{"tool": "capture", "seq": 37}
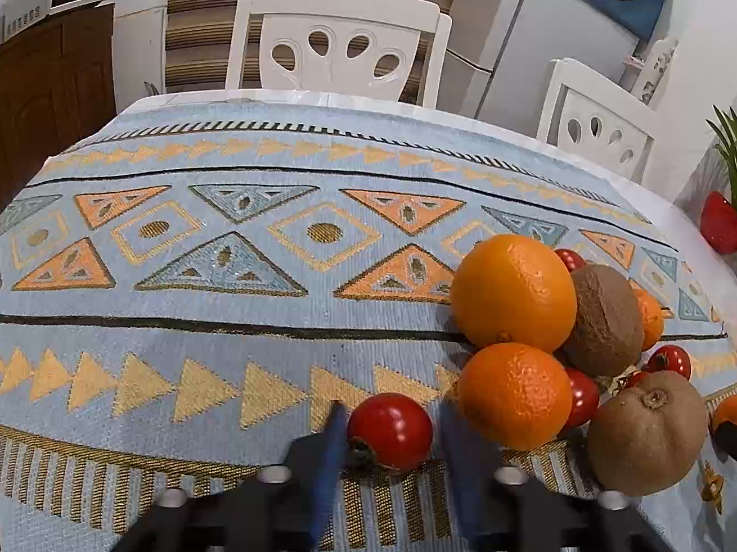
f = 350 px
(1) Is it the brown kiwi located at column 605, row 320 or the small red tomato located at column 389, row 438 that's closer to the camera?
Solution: small red tomato
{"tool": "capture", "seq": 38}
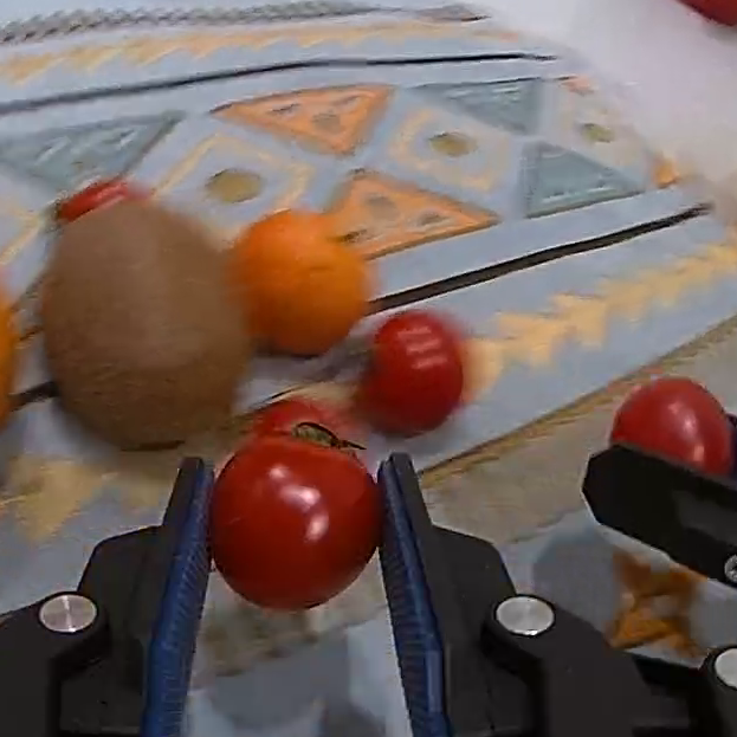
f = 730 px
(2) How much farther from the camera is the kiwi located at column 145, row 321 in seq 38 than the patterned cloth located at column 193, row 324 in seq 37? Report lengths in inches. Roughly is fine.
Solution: 1
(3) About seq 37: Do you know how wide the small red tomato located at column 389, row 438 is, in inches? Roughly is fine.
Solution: 1
